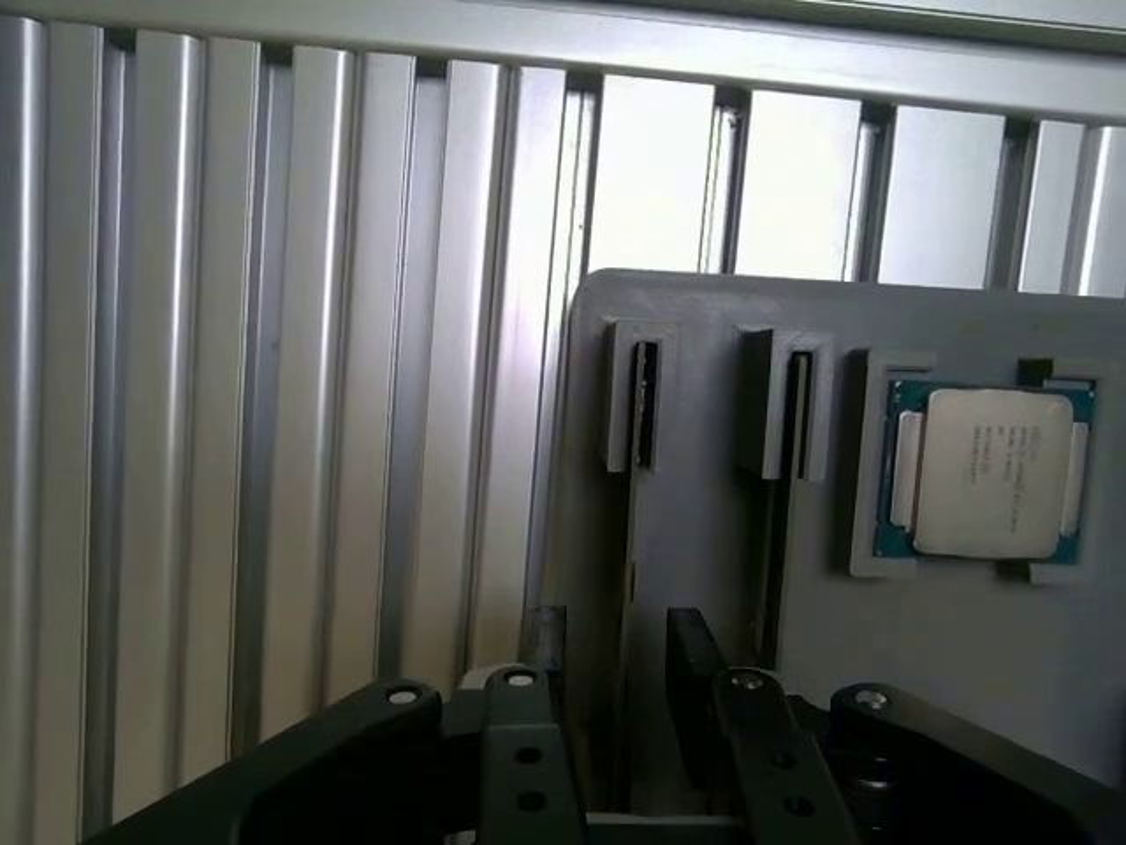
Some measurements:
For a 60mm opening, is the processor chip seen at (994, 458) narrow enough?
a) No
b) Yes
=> b) Yes
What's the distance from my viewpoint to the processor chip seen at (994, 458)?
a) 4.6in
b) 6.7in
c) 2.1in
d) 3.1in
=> b) 6.7in
